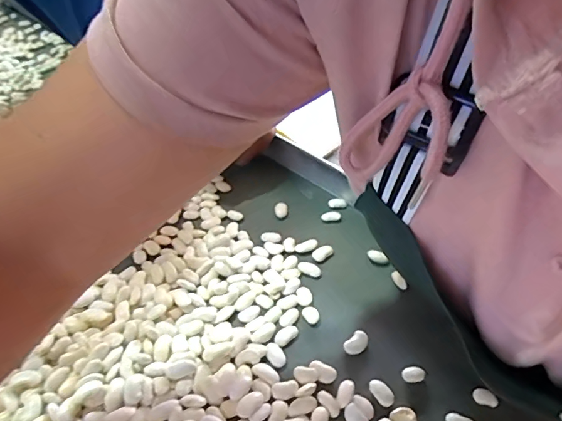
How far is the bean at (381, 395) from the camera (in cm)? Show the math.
Edges: (372, 379), (391, 405)
Actual span ≈ 2.5 cm
Span in the image = sqrt((391 - 372)^2 + (405 - 379)^2) = 32 px
Focal length ≈ 440 px
Distance = focal length * actual span / span in the image = 440 * 2.5 / 32 = 34.4 cm
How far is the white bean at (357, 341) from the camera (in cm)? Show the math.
Edges: (346, 353), (366, 333)
Actual span ≈ 2.3 cm
Span in the image = sqrt((366 - 346)^2 + (353 - 333)^2) = 28 px
Distance = focal length * actual span / span in the image = 440 * 2.3 / 28 = 36.1 cm
